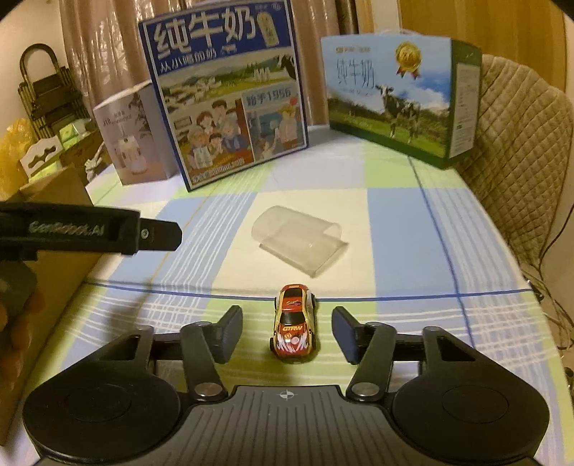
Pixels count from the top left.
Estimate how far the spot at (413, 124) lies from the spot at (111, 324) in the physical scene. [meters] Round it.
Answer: 0.47 m
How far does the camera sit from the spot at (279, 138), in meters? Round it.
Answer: 0.42 m
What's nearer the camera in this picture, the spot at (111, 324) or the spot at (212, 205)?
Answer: the spot at (111, 324)
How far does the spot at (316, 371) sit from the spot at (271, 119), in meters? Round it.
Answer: 0.37 m
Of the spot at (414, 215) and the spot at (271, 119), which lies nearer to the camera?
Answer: the spot at (414, 215)
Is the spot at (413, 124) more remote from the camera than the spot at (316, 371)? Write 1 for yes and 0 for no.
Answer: 1
